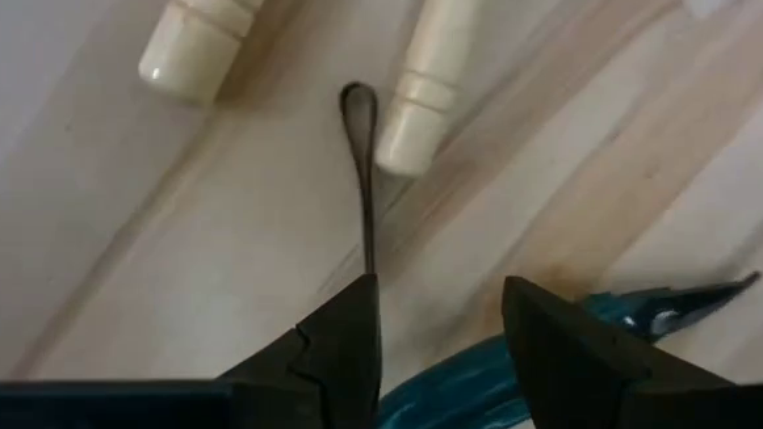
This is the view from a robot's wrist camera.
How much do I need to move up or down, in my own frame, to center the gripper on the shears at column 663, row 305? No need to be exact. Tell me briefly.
Estimate: 0.03 meters down.

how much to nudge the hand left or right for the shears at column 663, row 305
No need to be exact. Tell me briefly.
0.09 meters right, more or less.

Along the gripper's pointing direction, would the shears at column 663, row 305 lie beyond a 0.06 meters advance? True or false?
False.

